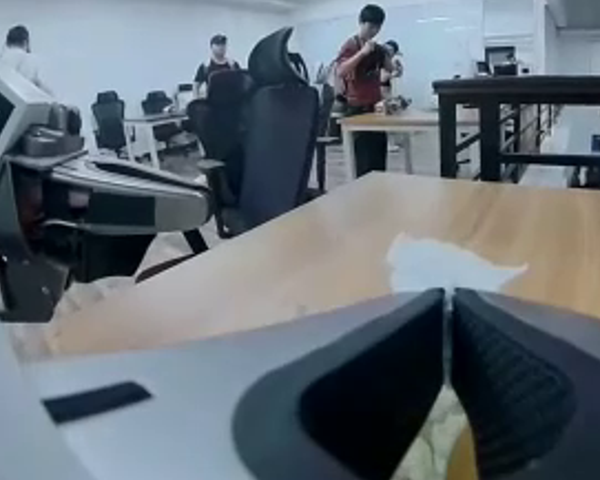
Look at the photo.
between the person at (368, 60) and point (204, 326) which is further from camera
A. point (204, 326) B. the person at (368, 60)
B. the person at (368, 60)
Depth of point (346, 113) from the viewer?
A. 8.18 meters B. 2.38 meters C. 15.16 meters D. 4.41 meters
B. 2.38 meters
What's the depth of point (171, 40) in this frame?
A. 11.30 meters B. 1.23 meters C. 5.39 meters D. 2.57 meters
C. 5.39 meters
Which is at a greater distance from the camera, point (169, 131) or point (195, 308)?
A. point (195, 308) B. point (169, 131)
B. point (169, 131)
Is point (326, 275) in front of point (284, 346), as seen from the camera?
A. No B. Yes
A. No
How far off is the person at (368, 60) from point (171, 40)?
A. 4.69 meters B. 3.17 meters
A. 4.69 meters
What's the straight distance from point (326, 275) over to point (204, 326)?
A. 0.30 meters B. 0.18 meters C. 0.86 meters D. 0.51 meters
B. 0.18 meters
